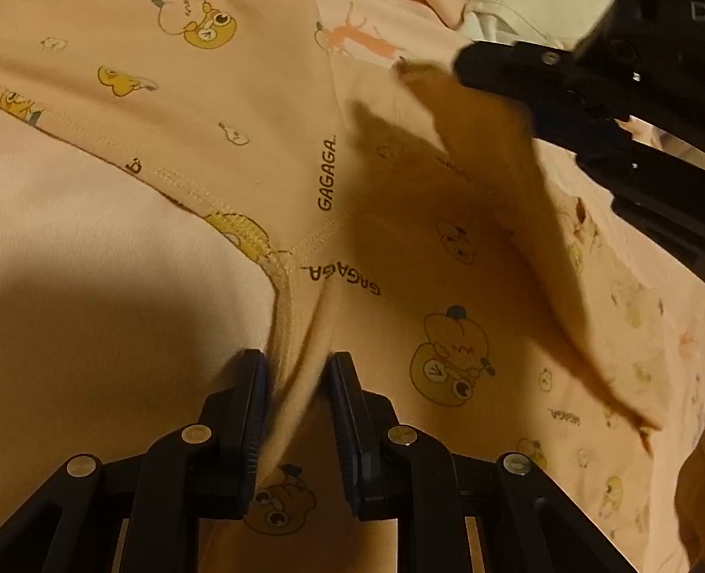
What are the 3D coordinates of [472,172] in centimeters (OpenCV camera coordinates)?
(6.4, -5.8, 18.7)

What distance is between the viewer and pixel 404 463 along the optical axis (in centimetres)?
7.4

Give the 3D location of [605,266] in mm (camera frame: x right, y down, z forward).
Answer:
(230, -14, 290)

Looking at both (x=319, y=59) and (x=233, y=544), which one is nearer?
(x=233, y=544)

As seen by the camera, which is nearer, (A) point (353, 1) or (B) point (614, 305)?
(A) point (353, 1)

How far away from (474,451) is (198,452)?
0.11 m

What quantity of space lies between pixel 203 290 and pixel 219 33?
13.2cm

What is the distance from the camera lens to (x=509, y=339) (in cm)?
17.6

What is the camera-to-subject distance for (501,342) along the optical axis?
172mm

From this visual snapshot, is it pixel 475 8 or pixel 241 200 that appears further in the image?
pixel 475 8

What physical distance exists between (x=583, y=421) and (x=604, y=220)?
9.45 inches

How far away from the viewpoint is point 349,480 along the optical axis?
2.98 inches

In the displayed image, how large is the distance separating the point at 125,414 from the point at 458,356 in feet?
0.41

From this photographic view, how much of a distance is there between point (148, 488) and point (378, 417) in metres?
0.06

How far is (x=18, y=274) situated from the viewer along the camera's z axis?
0.08 m

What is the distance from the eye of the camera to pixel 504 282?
19.0 cm

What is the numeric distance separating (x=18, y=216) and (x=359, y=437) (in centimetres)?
11.6

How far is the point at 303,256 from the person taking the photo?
0.13 m

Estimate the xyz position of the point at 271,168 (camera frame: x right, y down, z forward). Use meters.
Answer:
(-0.029, -0.044, 0.135)

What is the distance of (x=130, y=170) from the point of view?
0.356 feet

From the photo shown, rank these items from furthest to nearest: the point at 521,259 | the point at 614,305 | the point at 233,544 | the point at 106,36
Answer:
the point at 614,305
the point at 521,259
the point at 106,36
the point at 233,544

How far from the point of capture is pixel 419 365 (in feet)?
0.46

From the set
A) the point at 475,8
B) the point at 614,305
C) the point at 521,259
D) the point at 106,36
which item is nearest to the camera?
the point at 106,36
